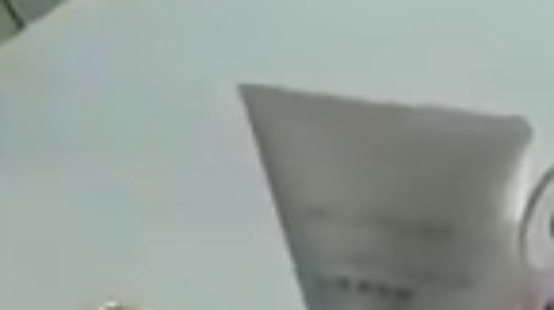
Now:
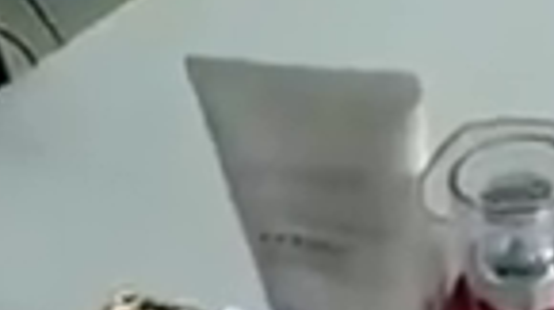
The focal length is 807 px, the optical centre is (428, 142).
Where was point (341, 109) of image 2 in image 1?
[431, 152]
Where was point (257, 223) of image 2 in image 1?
[315, 264]
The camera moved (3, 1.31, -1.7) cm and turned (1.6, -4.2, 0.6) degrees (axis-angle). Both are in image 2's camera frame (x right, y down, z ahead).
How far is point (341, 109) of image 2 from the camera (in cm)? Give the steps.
In image 1: (431, 152)
Lens distortion: small
Corrected for the turn = (431, 152) rotated by (-1.6, 4.2, -0.6) degrees = (491, 174)
Shift in x = 491 - 341 = 150 px
Pixels from centre = 491 - 428 = 63 px
Depth = (focal length * move right - pixels from centre * move ahead) / shift = (807 * 3 - 63 * (-1.7)) / 150 = (2421 - (-107.1)) / 150 = 2528.1 / 150 = 16.9 cm
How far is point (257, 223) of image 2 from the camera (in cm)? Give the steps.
In image 1: (315, 264)
Lens distortion: small
Corrected for the turn = (315, 264) rotated by (-1.6, 4.2, -0.6) degrees = (376, 287)
Shift in x = 376 - 257 = 119 px
Pixels from centre = 376 - 428 = -52 px
Depth = (focal length * move right - pixels from centre * move ahead) / shift = (807 * 3 - (-52) * (-1.7)) / 119 = (2421 - 88.4) / 119 = 2332.6 / 119 = 19.6 cm
